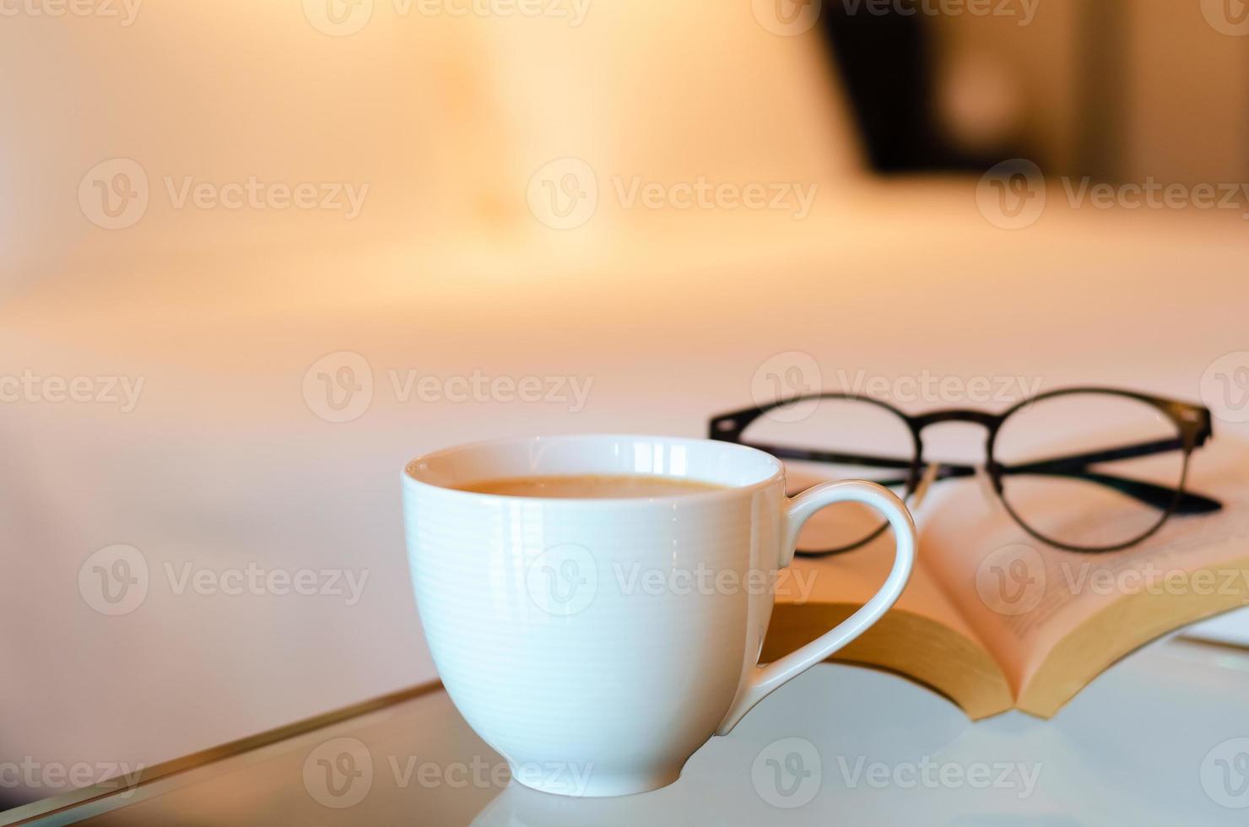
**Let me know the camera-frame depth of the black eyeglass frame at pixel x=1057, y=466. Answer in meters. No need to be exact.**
The depth is 0.46 meters.

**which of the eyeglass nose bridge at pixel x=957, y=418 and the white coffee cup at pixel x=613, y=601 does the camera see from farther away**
Probably the eyeglass nose bridge.

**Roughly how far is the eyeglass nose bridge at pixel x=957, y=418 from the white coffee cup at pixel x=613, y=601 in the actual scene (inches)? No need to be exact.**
The distance is about 7 inches.

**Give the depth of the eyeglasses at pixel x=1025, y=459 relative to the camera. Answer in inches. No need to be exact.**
Estimated at 18 inches.

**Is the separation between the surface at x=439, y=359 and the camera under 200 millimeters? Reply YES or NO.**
NO.

